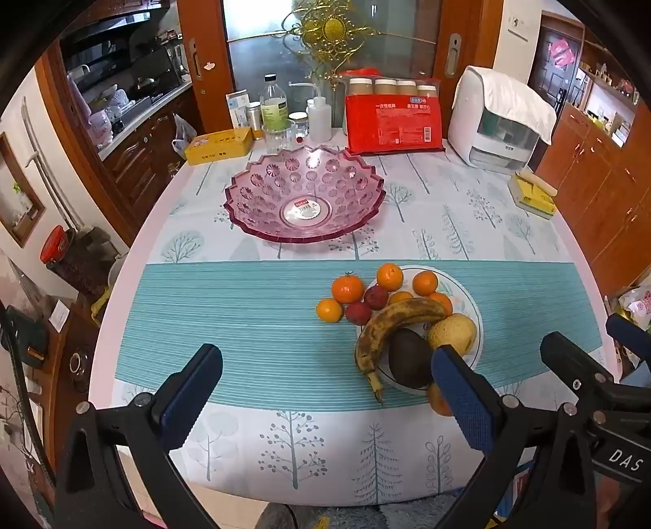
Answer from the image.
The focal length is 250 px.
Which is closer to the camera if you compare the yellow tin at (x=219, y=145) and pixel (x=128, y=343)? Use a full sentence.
For the yellow tin at (x=219, y=145) versus pixel (x=128, y=343), closer to the camera is pixel (x=128, y=343).

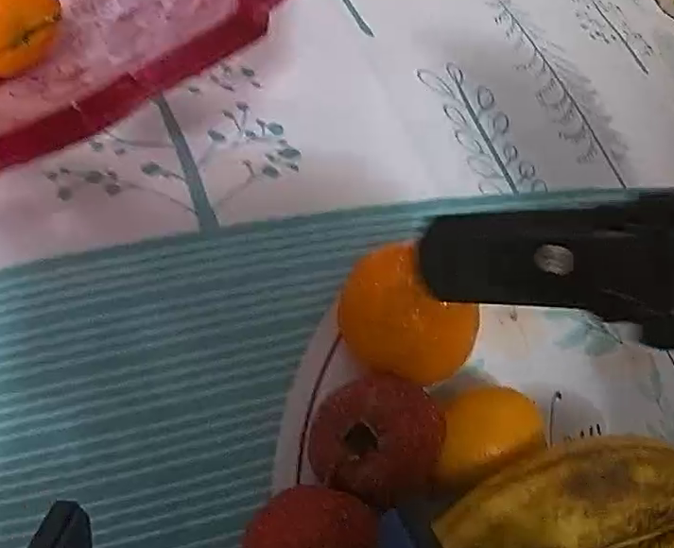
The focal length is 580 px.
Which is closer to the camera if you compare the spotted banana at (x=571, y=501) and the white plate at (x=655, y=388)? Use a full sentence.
For the spotted banana at (x=571, y=501) versus the white plate at (x=655, y=388), closer to the camera is the spotted banana.

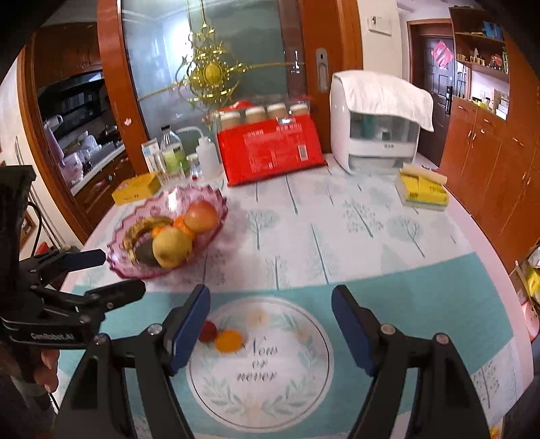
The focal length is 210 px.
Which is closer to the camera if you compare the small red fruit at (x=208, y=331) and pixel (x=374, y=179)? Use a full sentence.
For the small red fruit at (x=208, y=331) versus pixel (x=374, y=179), closer to the camera is the small red fruit at (x=208, y=331).

